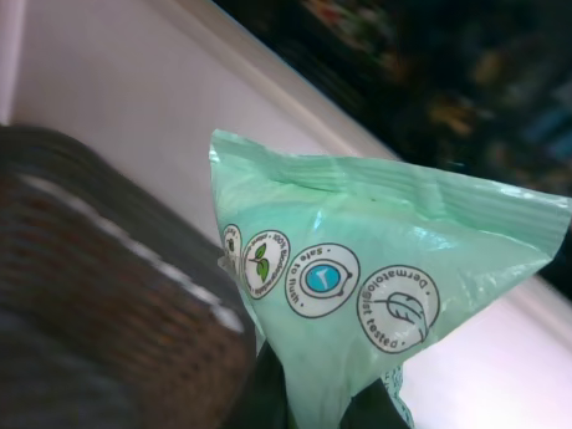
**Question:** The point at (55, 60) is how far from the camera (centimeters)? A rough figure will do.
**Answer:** 55 cm.

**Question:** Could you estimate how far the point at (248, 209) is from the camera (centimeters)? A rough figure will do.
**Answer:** Estimated at 10 cm.

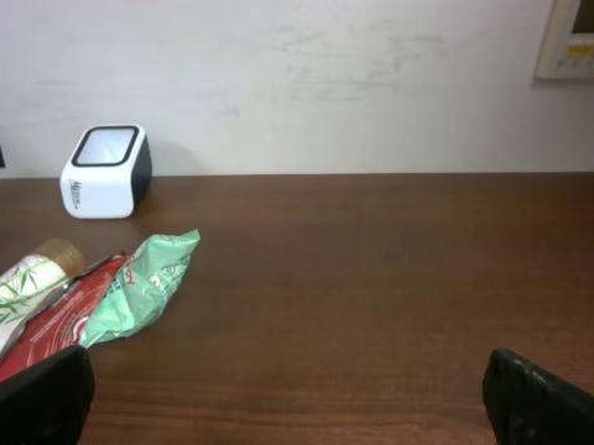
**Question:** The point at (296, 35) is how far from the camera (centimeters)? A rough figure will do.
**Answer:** 54 cm.

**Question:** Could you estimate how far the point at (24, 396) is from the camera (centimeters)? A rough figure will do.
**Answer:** Estimated at 7 cm.

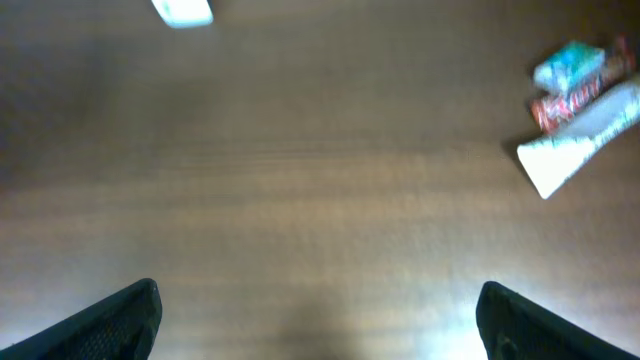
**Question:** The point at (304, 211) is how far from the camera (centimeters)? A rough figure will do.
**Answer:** 49 cm.

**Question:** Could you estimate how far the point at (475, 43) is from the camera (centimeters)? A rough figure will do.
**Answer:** Estimated at 54 cm.

